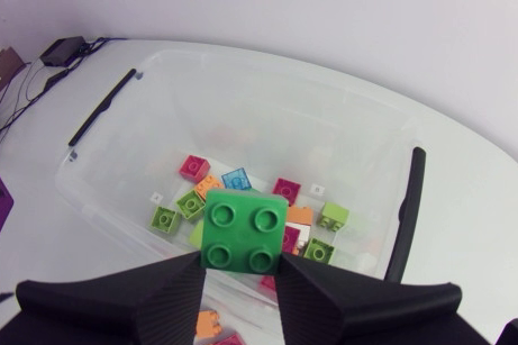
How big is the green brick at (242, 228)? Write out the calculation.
Physical size ≈ 3.0 cm
Endpoints: (237, 271), (248, 192)
Size in pixels = √((248 − 237)² + (271 − 192)²) = 80 px
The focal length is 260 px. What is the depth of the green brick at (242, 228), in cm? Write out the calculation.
Depth = focal length × physical size ÷ size in pixels = 260 × 3.0 ÷ 80 = 9.8 cm
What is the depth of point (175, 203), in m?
0.331
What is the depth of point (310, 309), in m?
0.058
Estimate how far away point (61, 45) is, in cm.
65.7
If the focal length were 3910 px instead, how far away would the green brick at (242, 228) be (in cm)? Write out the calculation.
Depth = focal length × physical size ÷ size in pixels = 3910 × 3.0 ÷ 80 = 146.6 cm
